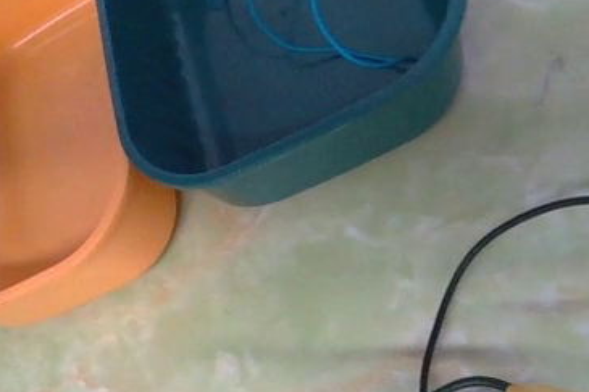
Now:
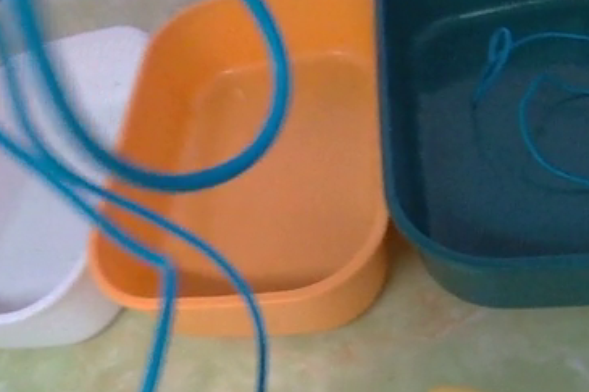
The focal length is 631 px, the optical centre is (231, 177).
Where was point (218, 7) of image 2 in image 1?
out of view
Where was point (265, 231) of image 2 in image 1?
[72, 199]
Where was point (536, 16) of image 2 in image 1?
out of view
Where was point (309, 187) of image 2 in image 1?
[100, 142]
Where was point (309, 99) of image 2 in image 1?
[84, 51]
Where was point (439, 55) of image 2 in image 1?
out of view
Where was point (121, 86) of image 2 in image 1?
out of view
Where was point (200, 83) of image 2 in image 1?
out of view
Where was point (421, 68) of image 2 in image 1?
out of view
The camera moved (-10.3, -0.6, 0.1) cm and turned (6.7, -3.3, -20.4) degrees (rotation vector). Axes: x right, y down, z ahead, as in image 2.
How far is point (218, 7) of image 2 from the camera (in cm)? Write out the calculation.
In image 1: out of view, so can't triangulate
Estimated depth ~ 44.9 cm
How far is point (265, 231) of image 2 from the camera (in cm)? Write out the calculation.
In image 1: (72, 199)
Lens distortion: small
Corrected for the turn = (72, 199) rotated by (-6.7, 3.3, 20.4) degrees = (98, 221)
Shift in x = 98 - 265 = -167 px
Pixels from centre = 98 - 231 = -133 px
Depth = (focal length * move right - pixels from centre * move ahead) / shift = (631 * (-10.3) - (-133) * 0.1) / (-167) = (-6499.3 - (-13.3)) / (-167) = -6486 / (-167) = 38.8 cm
